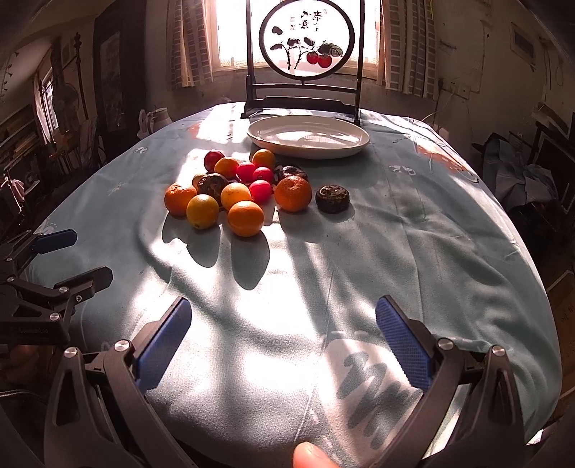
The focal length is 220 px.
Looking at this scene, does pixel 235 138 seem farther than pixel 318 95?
No

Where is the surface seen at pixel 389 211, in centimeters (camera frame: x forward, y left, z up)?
(26.5, -13.7, 3.1)

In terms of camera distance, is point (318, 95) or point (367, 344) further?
point (318, 95)

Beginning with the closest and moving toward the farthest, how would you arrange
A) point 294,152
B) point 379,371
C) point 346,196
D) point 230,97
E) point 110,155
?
point 379,371 < point 346,196 < point 294,152 < point 230,97 < point 110,155

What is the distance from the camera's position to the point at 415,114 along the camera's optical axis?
0.955 metres

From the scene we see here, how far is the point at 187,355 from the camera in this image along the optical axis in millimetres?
129

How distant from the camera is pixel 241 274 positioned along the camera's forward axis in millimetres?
198

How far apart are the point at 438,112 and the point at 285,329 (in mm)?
1384

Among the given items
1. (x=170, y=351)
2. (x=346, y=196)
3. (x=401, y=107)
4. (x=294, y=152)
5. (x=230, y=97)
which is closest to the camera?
(x=170, y=351)

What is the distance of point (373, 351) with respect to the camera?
0.133 m

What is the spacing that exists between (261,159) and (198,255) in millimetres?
182

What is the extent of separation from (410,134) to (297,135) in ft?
1.083

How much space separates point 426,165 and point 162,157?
1.813ft

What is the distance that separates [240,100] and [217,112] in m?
0.630

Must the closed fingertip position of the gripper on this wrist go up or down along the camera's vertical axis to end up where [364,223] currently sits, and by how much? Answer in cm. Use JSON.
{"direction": "up", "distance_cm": 5.0}

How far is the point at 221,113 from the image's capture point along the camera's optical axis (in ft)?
2.202

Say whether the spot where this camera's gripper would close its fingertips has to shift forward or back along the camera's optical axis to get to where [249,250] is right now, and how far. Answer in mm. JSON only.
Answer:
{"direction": "forward", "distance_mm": 90}

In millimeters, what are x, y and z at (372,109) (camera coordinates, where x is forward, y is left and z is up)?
(1041, -499, 711)

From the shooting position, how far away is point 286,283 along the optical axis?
0.188m

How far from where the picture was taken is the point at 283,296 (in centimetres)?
17.7

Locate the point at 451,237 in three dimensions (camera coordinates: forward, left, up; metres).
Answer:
(0.207, -0.197, -0.003)

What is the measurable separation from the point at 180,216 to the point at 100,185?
11.77 inches

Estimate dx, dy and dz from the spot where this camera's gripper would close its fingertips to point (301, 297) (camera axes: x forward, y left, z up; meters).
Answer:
(0.048, -0.013, -0.015)

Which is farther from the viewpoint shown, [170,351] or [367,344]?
[367,344]

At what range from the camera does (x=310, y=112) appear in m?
0.679

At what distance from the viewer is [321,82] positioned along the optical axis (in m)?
1.023

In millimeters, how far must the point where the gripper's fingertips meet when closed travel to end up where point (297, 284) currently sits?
59
